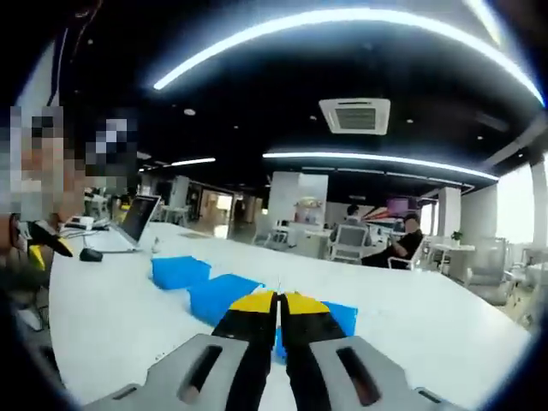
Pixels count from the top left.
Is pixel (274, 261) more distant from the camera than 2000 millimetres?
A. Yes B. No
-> B.
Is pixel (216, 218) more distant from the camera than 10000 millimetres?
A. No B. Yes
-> A.
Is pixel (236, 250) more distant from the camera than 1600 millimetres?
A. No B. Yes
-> A.
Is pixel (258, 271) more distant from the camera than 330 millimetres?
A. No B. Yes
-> B.
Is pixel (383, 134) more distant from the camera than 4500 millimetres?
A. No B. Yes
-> A.
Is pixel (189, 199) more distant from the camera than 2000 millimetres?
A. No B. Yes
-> B.
